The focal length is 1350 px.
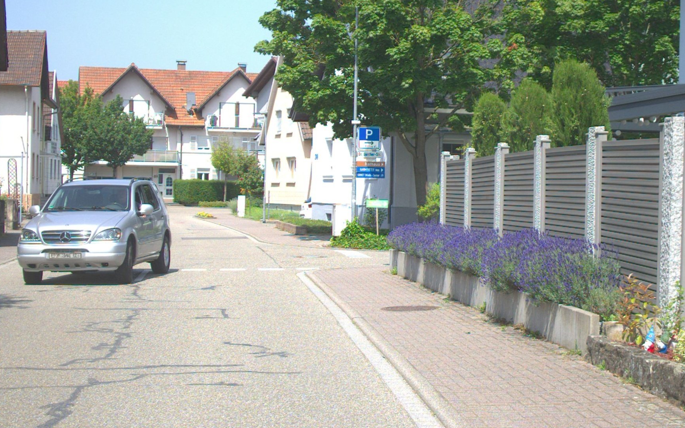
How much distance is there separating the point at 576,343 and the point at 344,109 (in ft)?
83.8

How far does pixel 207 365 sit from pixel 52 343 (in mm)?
2559

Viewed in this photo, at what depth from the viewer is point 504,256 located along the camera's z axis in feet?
47.8

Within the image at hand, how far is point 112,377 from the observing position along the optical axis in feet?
37.2

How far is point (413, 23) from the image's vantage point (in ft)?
115

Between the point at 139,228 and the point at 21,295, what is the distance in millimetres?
2813

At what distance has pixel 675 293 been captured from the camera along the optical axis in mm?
11713

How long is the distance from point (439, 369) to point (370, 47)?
99.1ft

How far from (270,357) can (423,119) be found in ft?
83.7

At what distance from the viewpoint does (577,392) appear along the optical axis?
1021cm

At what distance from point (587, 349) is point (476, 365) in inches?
41.2

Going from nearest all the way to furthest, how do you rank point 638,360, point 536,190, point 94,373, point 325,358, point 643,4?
1. point 638,360
2. point 94,373
3. point 325,358
4. point 536,190
5. point 643,4

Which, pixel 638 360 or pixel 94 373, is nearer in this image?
pixel 638 360

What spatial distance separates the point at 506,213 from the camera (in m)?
18.8

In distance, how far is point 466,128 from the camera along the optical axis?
3984cm

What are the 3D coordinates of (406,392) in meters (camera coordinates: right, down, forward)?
(0.50, 1.38, 10.48)

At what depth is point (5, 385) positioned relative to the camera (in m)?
10.9

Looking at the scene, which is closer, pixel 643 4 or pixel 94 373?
pixel 94 373

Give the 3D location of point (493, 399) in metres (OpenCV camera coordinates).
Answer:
(1.11, 1.35, 9.95)

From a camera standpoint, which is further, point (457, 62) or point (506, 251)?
point (457, 62)

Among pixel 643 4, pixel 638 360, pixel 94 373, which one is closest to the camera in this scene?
pixel 638 360

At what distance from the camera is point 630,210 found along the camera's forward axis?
1317 centimetres

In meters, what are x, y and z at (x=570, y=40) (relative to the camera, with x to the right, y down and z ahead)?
(6.53, -4.93, 38.56)
